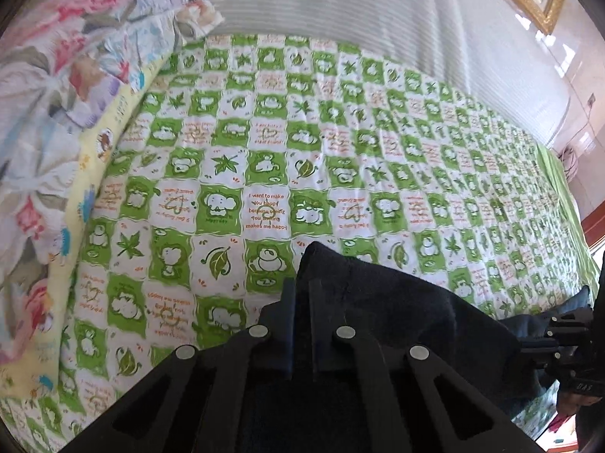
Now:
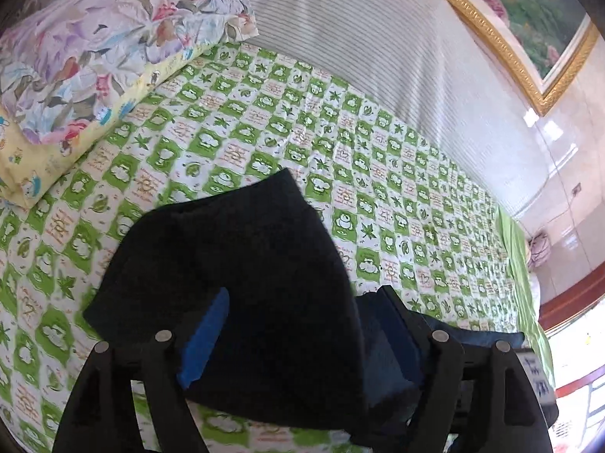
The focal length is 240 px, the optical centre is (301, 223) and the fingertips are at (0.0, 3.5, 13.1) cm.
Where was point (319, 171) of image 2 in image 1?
[379, 186]
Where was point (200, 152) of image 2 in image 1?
[216, 229]
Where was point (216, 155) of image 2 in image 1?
[240, 223]
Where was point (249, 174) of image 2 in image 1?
[298, 234]
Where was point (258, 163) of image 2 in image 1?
[302, 210]
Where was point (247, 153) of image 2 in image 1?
[282, 200]
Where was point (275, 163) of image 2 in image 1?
[325, 201]
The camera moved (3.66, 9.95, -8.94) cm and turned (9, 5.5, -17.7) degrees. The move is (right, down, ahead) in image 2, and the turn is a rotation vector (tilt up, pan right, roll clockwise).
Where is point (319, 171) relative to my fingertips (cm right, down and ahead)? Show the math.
Same point in image 1: (379, 186)
Lens distortion: small
Without the rotation = (379, 186) rotated by (-9, -5.5, 17.7) degrees = (356, 245)
Disparity in y = 245 - 171 = 74 px
Pixels from centre = 245 - 223 = 22 px
Depth = (focal length · move down - pixels from centre · move ahead) / disparity = (240 · 9.95 - 22 · (-8.94)) / 74 = (2388 - (-196.68)) / 74 = 2584.68 / 74 = 34.9 cm
Right of the camera ≈ 2.6 cm
Down from the camera ≈ -7.8 cm
From the fingertips = (right, down, depth) - fingertips = (2.6, -7.8, 34.9) - (0.0, 3.5, 13.1) = (2.6, -11.3, 21.8) cm
Between the fingers? no
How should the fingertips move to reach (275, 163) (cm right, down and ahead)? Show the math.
Same point in image 1: (325, 201)
Lens distortion: small
Without the rotation = (325, 201) rotated by (-9, -5.5, 17.7) degrees = (302, 243)
Disparity in y = 243 - 163 = 80 px
Pixels from centre = 243 - 223 = 20 px
Depth = (focal length · move down - pixels from centre · move ahead) / disparity = (240 · 9.95 - 20 · (-8.94)) / 80 = (2388 - (-178.8)) / 80 = 2566.8 / 80 = 32.1 cm
Right of the camera ≈ -3.6 cm
Down from the camera ≈ -8.2 cm
From the fingertips = (right, down, depth) - fingertips = (-3.6, -8.2, 32.1) - (0.0, 3.5, 13.1) = (-3.6, -11.7, 19.0) cm
Between the fingers? no
